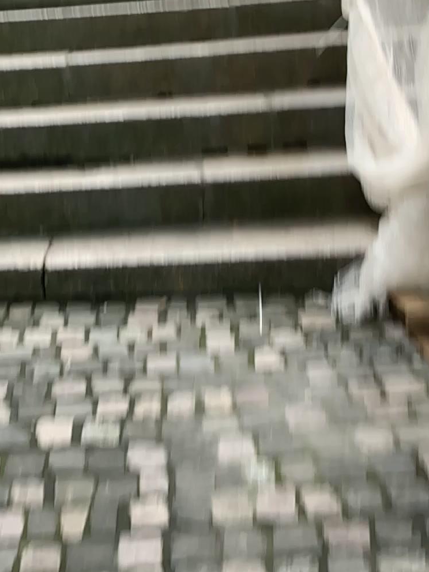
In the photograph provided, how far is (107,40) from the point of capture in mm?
3887

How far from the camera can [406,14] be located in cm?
277

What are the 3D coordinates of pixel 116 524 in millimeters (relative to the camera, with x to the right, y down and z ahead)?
(-209, 507, 1952)

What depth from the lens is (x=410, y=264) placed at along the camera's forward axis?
107 inches

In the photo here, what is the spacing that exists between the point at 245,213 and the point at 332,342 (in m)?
0.74

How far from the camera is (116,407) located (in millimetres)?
2344

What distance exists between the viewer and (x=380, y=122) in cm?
317

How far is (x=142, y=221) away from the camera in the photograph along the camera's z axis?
123 inches

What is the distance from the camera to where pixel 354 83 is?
135 inches

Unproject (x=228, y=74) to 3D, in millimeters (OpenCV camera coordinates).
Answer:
(57, -845, 3690)

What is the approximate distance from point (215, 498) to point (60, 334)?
87cm

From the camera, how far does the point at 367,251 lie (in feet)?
9.31

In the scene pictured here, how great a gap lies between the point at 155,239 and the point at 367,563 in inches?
58.2

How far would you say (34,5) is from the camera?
13.4 ft

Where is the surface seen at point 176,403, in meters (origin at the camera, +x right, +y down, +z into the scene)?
(-0.10, 0.30, 2.36)
